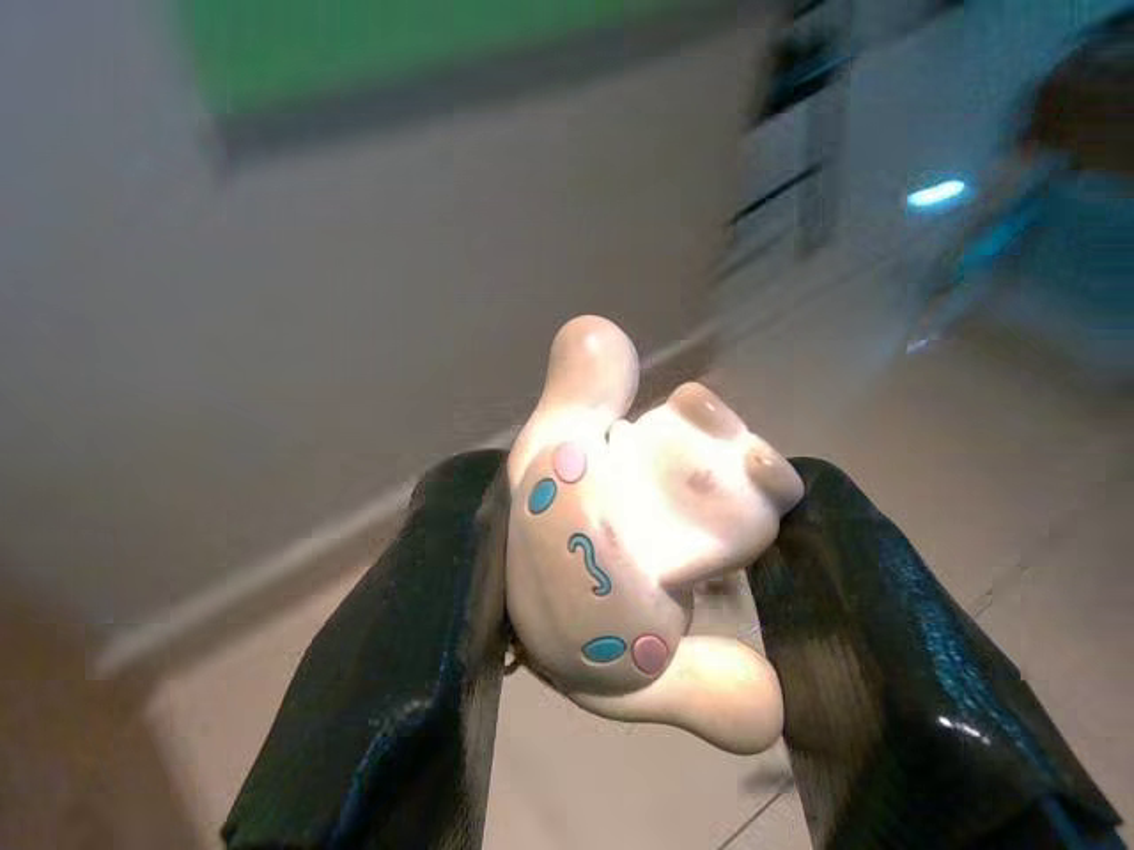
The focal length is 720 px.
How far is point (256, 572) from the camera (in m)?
0.814
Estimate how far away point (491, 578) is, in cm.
7.2
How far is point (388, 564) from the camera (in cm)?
6.8
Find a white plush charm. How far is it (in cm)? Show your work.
Position in the image: (631, 512)
Edges: (509, 521), (770, 543)
Span in the image = sqrt((770 - 509)^2 + (543 - 521)^2) = 262 px
Real span: about 3.1 cm
Depth = focal length * real span / span in the image = 720 * 3.1 / 262 = 8.5 cm
